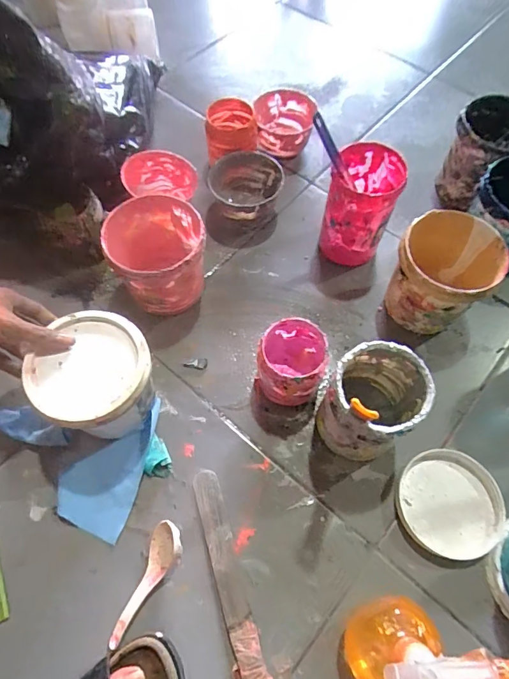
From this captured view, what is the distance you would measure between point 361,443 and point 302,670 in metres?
0.234

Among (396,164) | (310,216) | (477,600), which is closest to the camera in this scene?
(477,600)

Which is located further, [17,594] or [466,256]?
[466,256]

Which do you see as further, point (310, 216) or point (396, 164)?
point (310, 216)

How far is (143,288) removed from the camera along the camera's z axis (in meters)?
0.551

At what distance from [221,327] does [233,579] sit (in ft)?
1.040

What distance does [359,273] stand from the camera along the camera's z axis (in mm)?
660

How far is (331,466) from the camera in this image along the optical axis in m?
0.527

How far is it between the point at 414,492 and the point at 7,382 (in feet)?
1.747

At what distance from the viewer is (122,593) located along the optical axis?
477 mm

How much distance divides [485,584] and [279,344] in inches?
13.99

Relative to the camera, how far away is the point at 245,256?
66.7 cm

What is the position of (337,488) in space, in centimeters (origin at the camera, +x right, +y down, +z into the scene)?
(10.0, 18.0, 51.8)

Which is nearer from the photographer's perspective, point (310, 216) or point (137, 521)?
point (137, 521)

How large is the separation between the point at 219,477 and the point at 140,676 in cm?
20.3

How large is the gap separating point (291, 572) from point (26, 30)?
720 millimetres

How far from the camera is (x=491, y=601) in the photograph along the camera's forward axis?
467 millimetres

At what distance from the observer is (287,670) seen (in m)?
0.435

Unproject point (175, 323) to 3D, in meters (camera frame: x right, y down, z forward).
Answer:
(-0.114, -0.024, 0.619)

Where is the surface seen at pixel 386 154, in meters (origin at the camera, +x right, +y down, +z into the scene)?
(0.176, -0.246, 0.571)

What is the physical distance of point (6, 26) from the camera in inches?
21.60

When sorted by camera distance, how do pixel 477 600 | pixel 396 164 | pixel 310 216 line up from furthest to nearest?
pixel 310 216, pixel 396 164, pixel 477 600

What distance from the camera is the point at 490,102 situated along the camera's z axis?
2.082 feet
